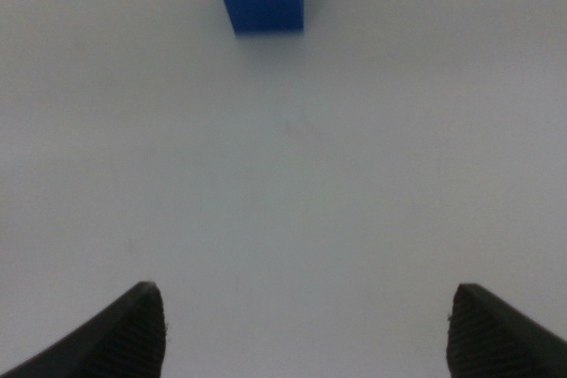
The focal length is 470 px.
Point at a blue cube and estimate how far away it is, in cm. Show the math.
Pixel: (254, 19)
Endpoints: (230, 16), (302, 16)
Apparent span = 302 - 230 = 72 px
Physical span ≈ 4.9 cm
Distance = focal length × physical span / apparent span = 470 × 4.9 / 72 = 32.0 cm
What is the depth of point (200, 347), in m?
0.302
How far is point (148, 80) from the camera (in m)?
0.357
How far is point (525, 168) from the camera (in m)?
0.305
